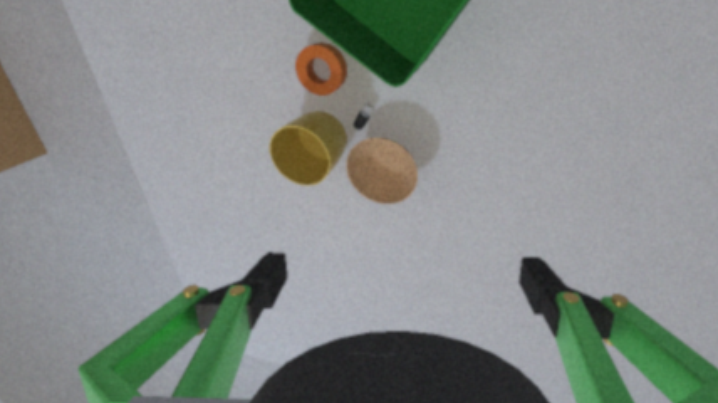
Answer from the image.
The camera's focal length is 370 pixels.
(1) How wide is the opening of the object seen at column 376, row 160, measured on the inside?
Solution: 9.2 centimetres
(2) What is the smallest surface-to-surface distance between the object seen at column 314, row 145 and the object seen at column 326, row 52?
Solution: 2.5 centimetres
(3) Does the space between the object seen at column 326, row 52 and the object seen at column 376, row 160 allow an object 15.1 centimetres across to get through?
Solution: no
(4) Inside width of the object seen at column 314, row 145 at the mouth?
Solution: 7.9 centimetres
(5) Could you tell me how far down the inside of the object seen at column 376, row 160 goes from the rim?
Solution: 3.1 centimetres
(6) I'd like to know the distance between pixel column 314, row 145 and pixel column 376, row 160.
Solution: 9.2 centimetres
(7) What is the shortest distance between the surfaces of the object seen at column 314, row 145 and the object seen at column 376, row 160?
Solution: 1.0 centimetres
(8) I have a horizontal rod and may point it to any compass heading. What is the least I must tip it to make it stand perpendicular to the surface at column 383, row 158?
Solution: 88°
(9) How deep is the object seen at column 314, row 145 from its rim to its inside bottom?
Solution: 6.4 centimetres
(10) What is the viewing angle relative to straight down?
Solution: 39°
